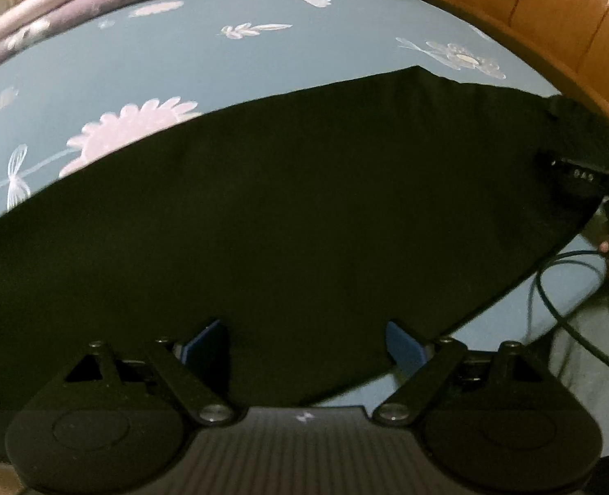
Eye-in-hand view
Estimate how far point <350, 384> lies from point <215, 0> in the physical scene. (Unit: m) Leave out the unit.
0.792
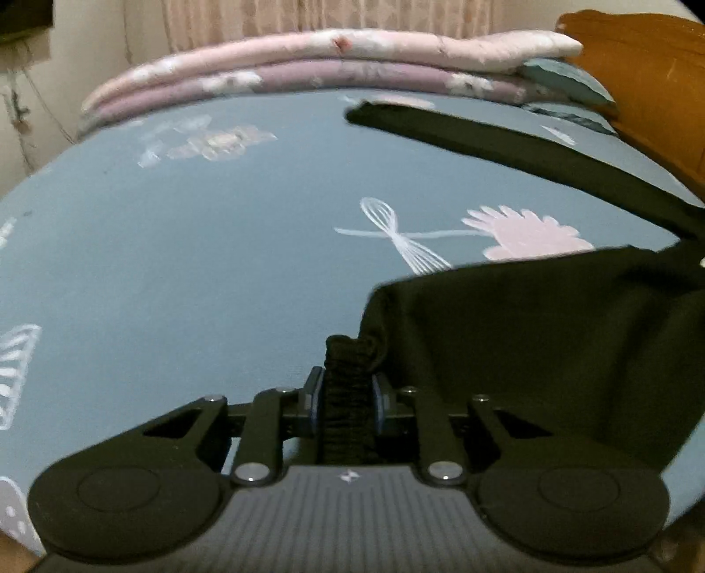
Estimate how far point <162, 292> lies from point <372, 314> in the physical scene. (Unit: m) Leave out the unit.
0.153
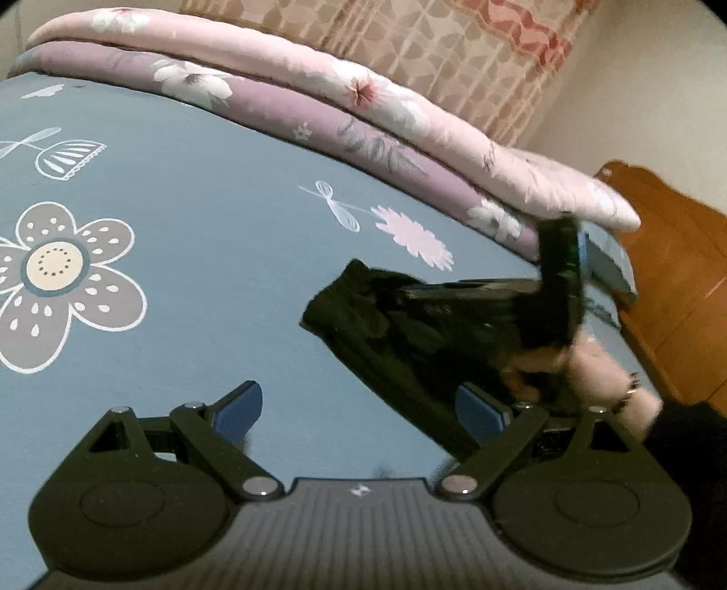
Estimate how far point <299, 405> lies from point <570, 426> in the physical scene. (Unit: m) Leave out the unit.
0.162
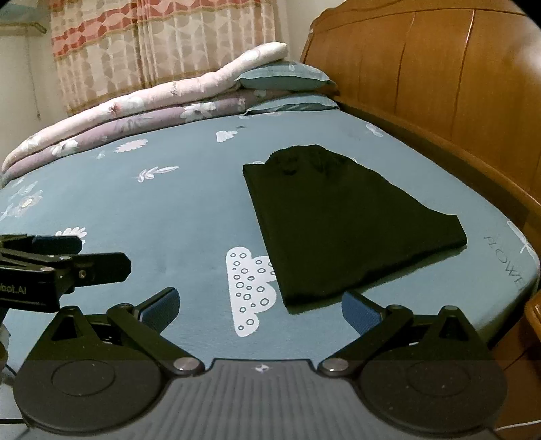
Estimate how far point <254, 250> lies from point <255, 69> in the physical scene. (Unit: m) Leave out the unit.
0.923
